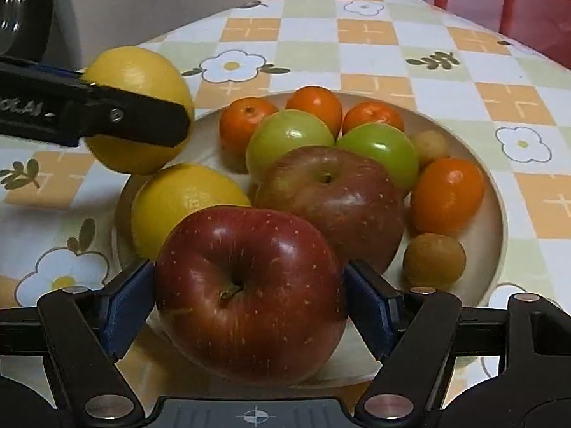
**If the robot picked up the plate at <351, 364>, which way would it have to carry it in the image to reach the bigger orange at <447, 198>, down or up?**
Up.

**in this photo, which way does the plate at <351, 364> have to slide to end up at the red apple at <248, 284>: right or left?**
Left.

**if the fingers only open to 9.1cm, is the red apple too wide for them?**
No.

